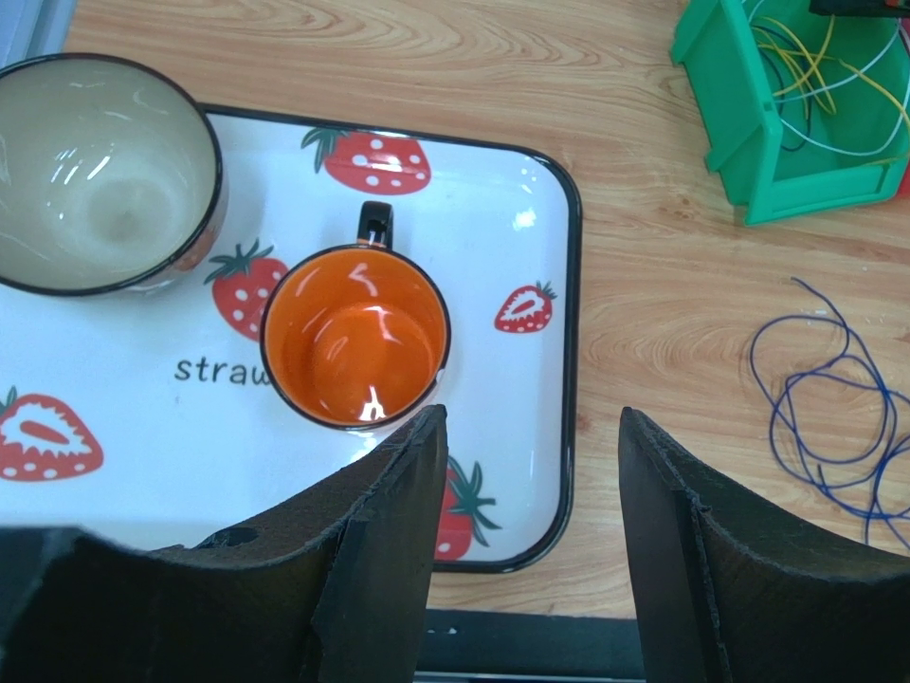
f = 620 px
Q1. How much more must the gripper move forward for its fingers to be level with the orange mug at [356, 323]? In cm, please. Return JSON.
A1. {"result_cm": 16.3}

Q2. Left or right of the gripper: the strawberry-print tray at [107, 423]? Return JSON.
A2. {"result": "left"}

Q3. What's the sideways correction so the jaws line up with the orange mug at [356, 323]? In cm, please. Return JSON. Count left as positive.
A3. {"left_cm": 10.7}

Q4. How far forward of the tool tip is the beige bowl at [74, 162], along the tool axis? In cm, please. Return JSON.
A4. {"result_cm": 20.6}

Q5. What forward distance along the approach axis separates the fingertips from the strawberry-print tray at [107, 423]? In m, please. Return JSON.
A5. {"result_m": 0.101}

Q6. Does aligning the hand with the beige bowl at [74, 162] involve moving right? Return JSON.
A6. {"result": false}

